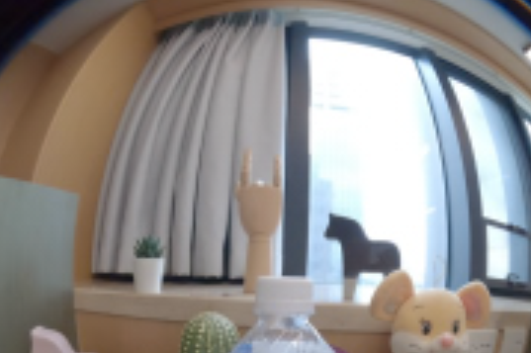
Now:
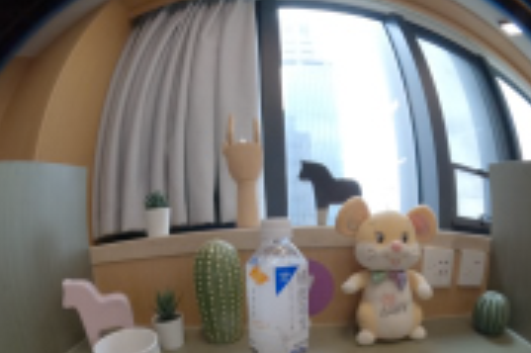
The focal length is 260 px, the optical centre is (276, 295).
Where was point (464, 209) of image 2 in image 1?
[493, 268]
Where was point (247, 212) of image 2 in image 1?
[257, 272]
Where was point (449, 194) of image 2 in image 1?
[480, 252]
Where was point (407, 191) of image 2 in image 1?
[435, 244]
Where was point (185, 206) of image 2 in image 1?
[189, 253]
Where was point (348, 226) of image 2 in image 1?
[386, 309]
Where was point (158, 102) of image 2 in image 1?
[172, 128]
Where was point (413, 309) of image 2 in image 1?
out of view
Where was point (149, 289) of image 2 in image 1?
out of view
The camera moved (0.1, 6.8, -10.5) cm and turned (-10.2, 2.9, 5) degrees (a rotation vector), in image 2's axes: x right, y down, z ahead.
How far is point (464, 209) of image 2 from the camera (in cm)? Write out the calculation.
Same point in image 1: (493, 268)
Lens distortion: too large to triangulate
Depth ≈ 97.0 cm
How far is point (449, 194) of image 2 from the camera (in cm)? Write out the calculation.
Same point in image 1: (480, 252)
Lens distortion: too large to triangulate
Depth ≈ 91.7 cm
